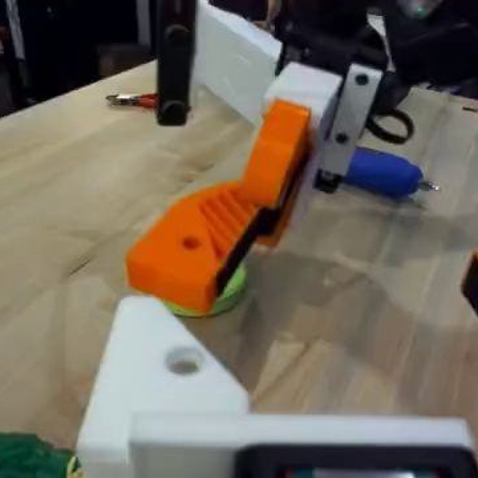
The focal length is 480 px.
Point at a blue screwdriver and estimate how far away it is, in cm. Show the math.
Position in the image: (381, 170)
Opposite edges: (387, 197), (400, 157)
Size in pixels = √((400 - 387)² + (197 - 157)²) = 42 px
True size ≈ 4.8 cm
Depth = focal length × true size / size in pixels = 480 × 4.8 / 42 = 54.9 cm
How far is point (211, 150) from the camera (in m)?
0.642
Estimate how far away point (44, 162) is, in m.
0.584
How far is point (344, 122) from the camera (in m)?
0.287
